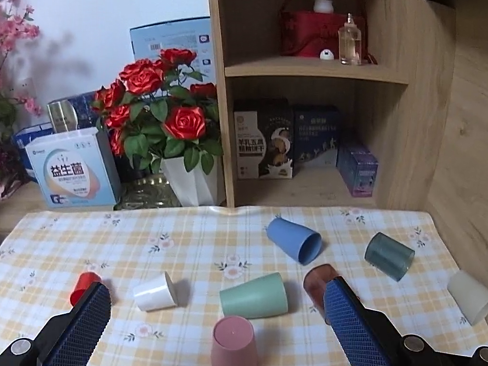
| true width of the blue cup at (299, 243) (millimetres) | 63 |
| estimated depth of the white cup at (154, 294) (millimetres) | 484 |
| longest side of the blue cup at (299, 243) (millimetres) | 122 |
| the pink cup at (233, 348) camera distance (millimetres) | 334 |
